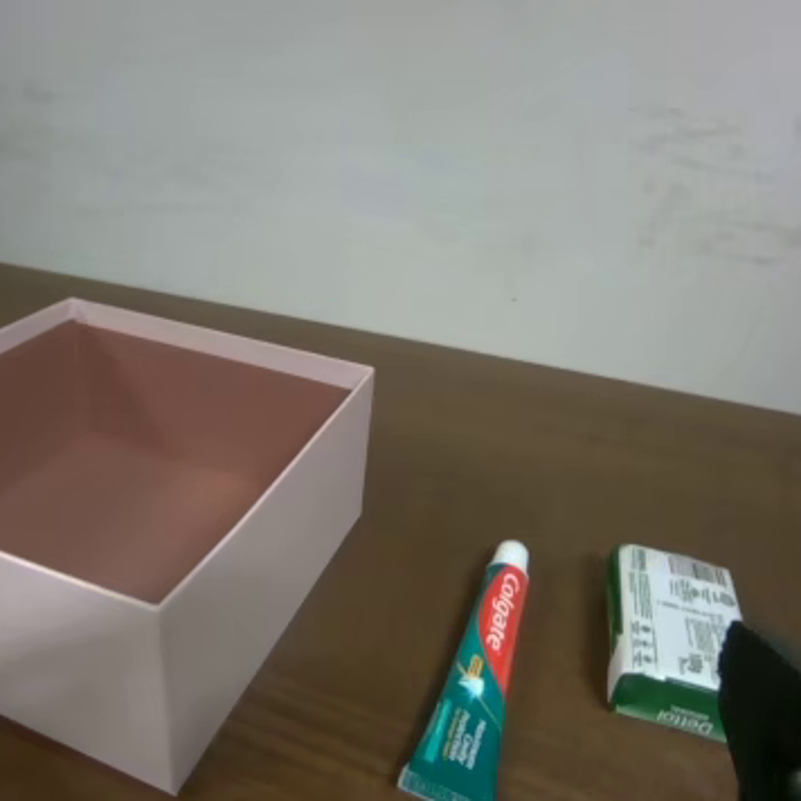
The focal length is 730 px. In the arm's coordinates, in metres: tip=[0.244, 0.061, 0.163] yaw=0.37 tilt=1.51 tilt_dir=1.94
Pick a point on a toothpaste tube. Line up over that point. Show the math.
Toothpaste tube: at (453, 772)
Where the gripper would land: below the image
Gap right in the image: about 0.053 m
Gap up in the image: about 0.104 m
Image right, in the arm's axes = (cos(yaw), sin(yaw)) = (cos(0.37), sin(0.37)) = (0.932, 0.362)
Image up, in the arm's axes = (-sin(yaw), cos(yaw)) = (-0.362, 0.932)
Move = gap right * image right + gap up * image up = 0.053 * (0.932, 0.362) + 0.104 * (-0.362, 0.932) = (0.012, 0.116) m
New position = tip + move = (0.244, 0.061) + (0.012, 0.116) = (0.256, 0.177) m
Distance to move = sqrt(0.012^2 + 0.116^2) = 0.117 m
Already lined up (within 0.02 m)? 0.117 >= 0.02, so no
